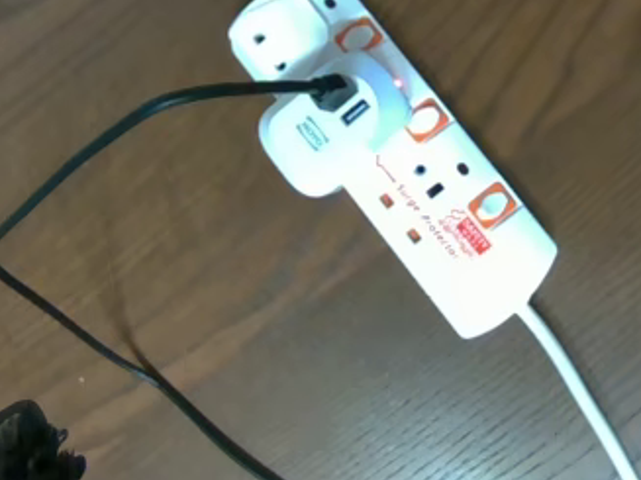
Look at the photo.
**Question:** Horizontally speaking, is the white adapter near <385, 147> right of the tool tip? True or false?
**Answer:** true

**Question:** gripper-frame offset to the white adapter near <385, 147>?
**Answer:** right 16 mm; down 36 mm; forward 231 mm

